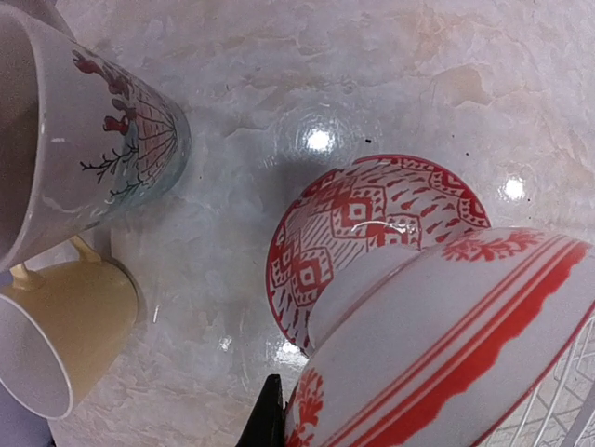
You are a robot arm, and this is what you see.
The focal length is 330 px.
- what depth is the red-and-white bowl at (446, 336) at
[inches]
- 2.0 inches
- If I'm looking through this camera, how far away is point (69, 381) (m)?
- 0.120 metres
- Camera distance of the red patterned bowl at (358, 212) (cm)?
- 13.6 centimetres
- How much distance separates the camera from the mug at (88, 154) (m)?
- 0.088 metres
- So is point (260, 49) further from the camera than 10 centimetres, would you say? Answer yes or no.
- yes
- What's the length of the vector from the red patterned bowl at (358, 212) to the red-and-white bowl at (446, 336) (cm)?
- 8.8 centimetres
